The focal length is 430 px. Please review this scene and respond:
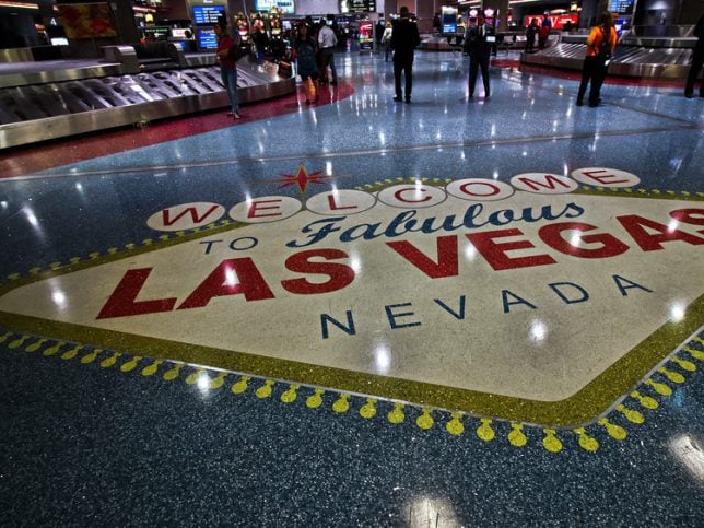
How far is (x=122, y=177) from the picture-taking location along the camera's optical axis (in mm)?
5328

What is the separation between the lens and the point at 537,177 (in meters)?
4.47

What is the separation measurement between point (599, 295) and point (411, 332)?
1193 millimetres

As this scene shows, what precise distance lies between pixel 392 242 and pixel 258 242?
1053 millimetres

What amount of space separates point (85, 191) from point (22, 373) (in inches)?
126

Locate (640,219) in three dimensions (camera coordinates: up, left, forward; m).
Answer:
(0.38, -2.42, 3.37)

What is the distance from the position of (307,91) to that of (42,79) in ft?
19.2

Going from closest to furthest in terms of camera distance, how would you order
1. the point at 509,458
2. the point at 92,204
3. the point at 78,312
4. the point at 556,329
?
the point at 509,458
the point at 556,329
the point at 78,312
the point at 92,204

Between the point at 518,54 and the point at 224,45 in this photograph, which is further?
the point at 518,54

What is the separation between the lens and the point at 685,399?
1.72 metres

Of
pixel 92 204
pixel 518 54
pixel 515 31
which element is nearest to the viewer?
pixel 92 204

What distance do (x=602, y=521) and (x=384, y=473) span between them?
749mm

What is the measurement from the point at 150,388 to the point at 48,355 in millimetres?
685

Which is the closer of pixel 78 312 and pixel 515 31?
pixel 78 312

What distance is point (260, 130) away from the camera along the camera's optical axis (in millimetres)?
7598

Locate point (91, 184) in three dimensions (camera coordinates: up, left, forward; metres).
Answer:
(0.91, 2.93, 5.14)

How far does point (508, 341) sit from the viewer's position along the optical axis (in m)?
2.14

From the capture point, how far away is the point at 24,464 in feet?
5.78

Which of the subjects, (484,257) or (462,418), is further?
(484,257)

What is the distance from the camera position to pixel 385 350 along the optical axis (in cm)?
216

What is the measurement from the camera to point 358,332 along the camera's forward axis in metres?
2.30

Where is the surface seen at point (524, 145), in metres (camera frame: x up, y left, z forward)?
(1.64, -2.41, 5.74)

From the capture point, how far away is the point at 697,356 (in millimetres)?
1926
